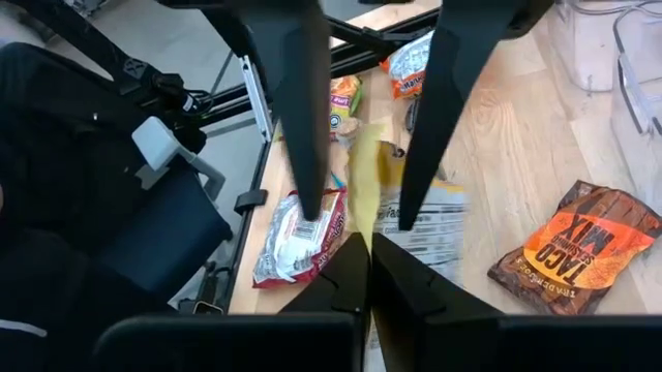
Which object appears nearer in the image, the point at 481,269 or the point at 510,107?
the point at 481,269

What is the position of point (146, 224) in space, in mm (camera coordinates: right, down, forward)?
(-675, 133, 1206)

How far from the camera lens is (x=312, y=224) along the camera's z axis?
1.256 ft

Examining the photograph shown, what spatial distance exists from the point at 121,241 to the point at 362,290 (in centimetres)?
138.8

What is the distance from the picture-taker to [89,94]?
3.218 feet

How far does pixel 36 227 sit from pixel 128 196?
28.6cm

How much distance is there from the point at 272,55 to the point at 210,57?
3454 mm

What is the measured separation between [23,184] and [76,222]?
0.198m

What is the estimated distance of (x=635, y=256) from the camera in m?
0.266

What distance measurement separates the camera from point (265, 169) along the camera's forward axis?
1.826 ft

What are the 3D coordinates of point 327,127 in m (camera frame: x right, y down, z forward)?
(-0.002, -0.018, 0.101)

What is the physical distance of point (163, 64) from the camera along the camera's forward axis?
3.585 metres

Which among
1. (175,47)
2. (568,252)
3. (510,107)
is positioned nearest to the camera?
(568,252)

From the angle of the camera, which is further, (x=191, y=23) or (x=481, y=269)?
(x=191, y=23)

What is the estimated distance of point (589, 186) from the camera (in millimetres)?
297

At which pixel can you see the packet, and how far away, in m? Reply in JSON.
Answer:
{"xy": [364, 211], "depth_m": 0.105}

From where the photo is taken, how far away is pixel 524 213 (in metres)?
0.329

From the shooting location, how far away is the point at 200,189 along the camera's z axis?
1.175 meters
